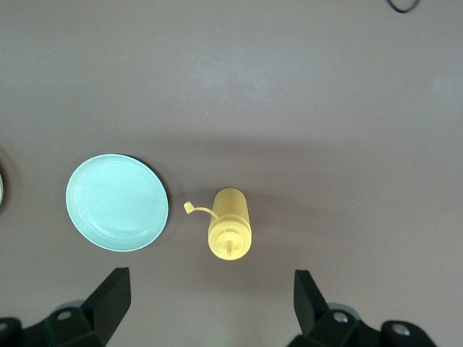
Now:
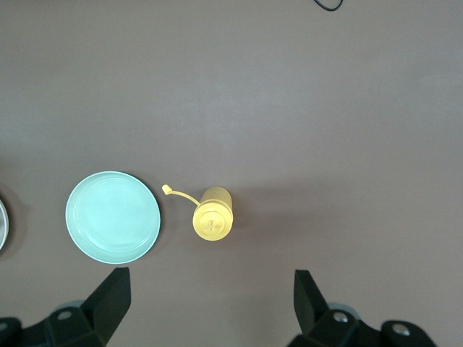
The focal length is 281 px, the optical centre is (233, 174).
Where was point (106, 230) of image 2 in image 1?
[108, 214]
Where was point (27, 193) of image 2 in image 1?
[25, 161]
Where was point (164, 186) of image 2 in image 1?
[187, 204]
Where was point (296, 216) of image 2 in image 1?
[310, 231]
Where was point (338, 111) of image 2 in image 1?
[381, 129]
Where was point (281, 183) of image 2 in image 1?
[302, 196]
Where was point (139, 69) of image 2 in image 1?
[166, 42]
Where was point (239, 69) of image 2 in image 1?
[282, 62]
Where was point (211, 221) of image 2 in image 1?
[229, 242]
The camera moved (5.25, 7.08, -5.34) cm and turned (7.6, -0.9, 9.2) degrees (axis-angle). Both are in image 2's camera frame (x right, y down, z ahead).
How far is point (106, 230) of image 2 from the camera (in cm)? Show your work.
In image 1: (108, 214)
Lens distortion: small
Without the rotation = (108, 214) rotated by (-7.6, 0.9, -9.2) degrees = (120, 272)
Parallax in y = 272 - 230 = 42 px
Pixels from centre = 272 - 174 = 98 px
Depth = (focal length * move down - pixels from centre * move ahead) / parallax = (281 * 7.08 - 98 * (-5.34)) / 42 = (1989.48 - (-523.32)) / 42 = 2512.8 / 42 = 59.8 cm
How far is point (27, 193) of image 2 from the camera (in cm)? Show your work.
In image 1: (25, 161)
Lens distortion: small
Without the rotation = (25, 161) rotated by (-7.6, 0.9, -9.2) degrees = (33, 231)
Parallax in y = 231 - 193 = 38 px
Pixels from centre = 231 - 174 = 57 px
Depth = (focal length * move down - pixels from centre * move ahead) / parallax = (281 * 7.08 - 57 * (-5.34)) / 38 = (1989.48 - (-304.38)) / 38 = 2293.86 / 38 = 60.4 cm
